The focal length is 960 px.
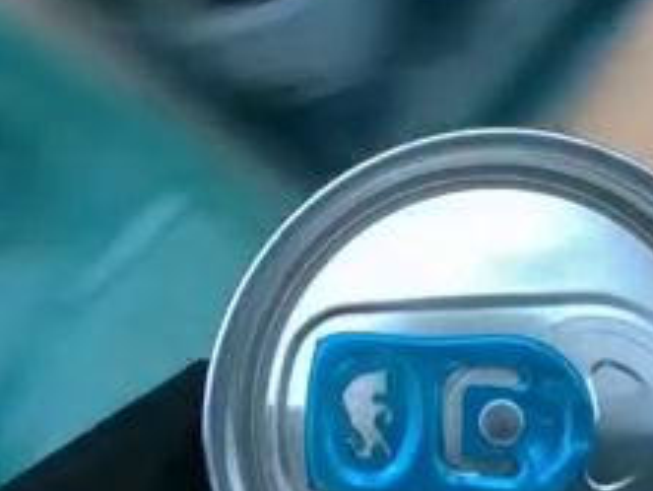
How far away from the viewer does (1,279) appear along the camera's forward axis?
1.083 feet

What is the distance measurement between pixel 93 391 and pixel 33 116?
3.72 inches

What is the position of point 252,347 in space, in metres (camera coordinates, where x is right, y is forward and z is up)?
(-0.007, 0.087, -0.009)

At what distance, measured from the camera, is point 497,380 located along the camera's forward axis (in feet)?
0.269

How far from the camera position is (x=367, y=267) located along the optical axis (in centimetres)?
8.7

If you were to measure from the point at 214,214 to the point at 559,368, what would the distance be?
24.8 centimetres

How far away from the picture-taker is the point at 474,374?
0.082m

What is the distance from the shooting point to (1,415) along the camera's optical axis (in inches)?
13.00

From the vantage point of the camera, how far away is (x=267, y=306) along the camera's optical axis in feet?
0.286

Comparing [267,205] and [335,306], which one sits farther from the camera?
[267,205]

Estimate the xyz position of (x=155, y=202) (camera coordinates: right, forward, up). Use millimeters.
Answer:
(-57, 324, 14)

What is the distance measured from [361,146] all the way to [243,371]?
0.773 ft

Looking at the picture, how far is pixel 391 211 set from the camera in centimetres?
8.7

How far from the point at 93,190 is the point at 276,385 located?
0.831ft

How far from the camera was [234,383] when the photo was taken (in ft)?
0.283

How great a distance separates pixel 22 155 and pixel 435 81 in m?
0.141

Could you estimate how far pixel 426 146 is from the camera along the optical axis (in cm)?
8.7

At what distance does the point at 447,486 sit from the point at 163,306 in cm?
25.2

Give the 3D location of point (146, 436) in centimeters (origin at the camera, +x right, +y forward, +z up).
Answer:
(-1.6, 8.5, -1.7)
